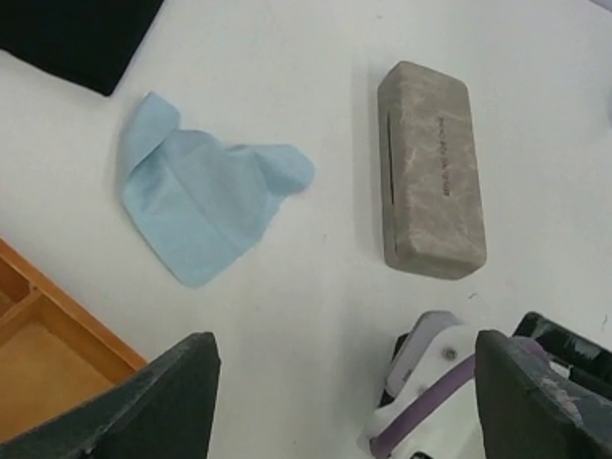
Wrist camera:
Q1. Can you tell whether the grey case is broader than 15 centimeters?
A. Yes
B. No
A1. B.

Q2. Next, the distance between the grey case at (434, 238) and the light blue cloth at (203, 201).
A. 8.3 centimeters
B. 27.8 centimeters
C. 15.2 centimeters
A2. C.

